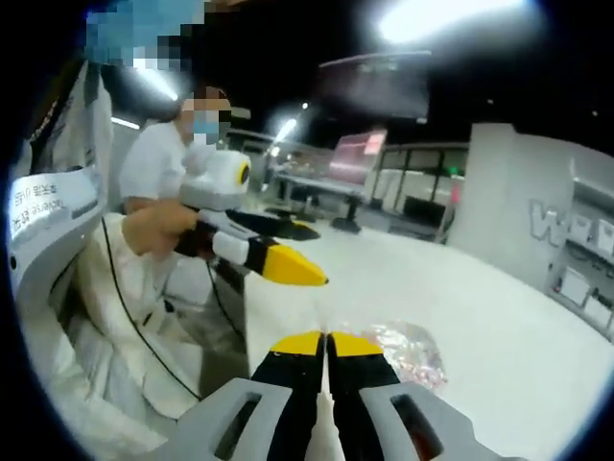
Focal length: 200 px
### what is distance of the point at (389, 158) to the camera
4.60 m

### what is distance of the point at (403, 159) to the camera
4.22 m

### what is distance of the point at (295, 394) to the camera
0.05 m

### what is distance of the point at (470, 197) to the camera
2.21 m

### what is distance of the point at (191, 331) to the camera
0.72 m

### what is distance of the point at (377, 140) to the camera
0.66 m

